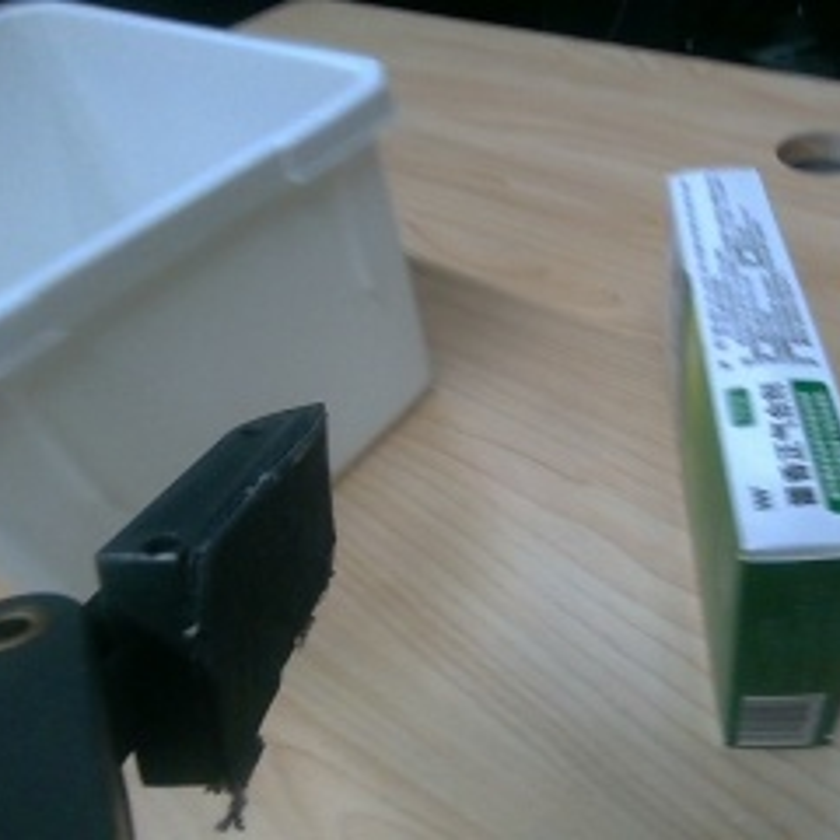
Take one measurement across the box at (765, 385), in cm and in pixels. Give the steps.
Real span ≈ 16.0 cm
Edges: (739, 173), (811, 742)
Span in the image = √((811 − 739)² + (742 − 173)²) = 574 px
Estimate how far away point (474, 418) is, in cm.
30.3
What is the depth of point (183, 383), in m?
0.213
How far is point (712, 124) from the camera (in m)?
0.451
